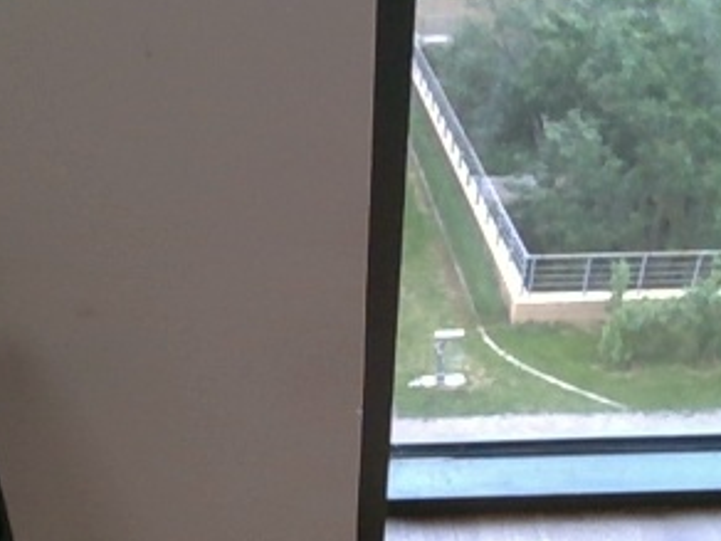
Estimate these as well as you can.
Prompt: At what distance from the camera does the spot at pixel x=633, y=354 appear in centimeters? Round it. Say it as you would aloud.
Response: one hundred nine centimetres

Prompt: Estimate, in the real 3D scene, the distance from the spot at pixel x=275, y=11 to the spot at pixel x=601, y=100. Measure in centimeters. Round it. Say it as you would aloud.
Response: fifty centimetres

Prompt: Find the real distance, not the image one, between the spot at pixel x=174, y=11 and the spot at pixel x=514, y=431. Measure in centimeters. Round it. Say it as you would aloud.
Response: seventy-one centimetres

Prompt: Distance of the spot at pixel x=601, y=100 from the lens in centimeters? Round it. Say it as you would aloud.
Response: ninety-five centimetres

Prompt: If I'm looking through this camera, how far away is the spot at pixel x=514, y=431 in centimeters? Round it. Say it as you would aloud.
Response: one hundred ten centimetres

Prompt: Which one is closer to the lens, the spot at pixel x=596, y=25 or the spot at pixel x=569, y=470, in this image?
Response: the spot at pixel x=596, y=25

Prompt: quick q: the spot at pixel x=174, y=11 under 20 centimetres from the cam?
Response: no

